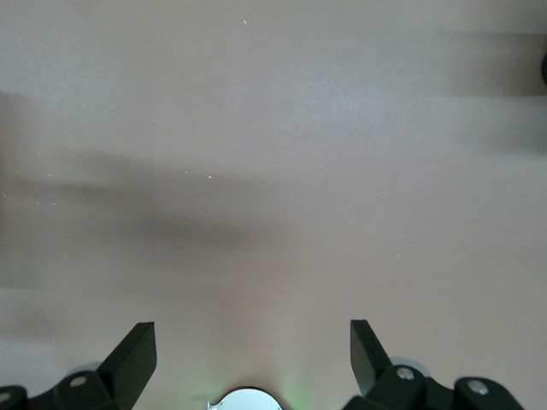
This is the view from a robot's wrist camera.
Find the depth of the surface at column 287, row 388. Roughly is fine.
about 72 centimetres

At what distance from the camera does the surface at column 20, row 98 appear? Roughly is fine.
about 60 centimetres

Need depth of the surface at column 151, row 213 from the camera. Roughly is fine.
about 64 centimetres

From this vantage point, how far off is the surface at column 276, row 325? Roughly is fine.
about 68 centimetres

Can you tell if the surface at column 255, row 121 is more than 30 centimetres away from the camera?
yes

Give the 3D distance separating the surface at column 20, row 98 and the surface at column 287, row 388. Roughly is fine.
about 78 centimetres

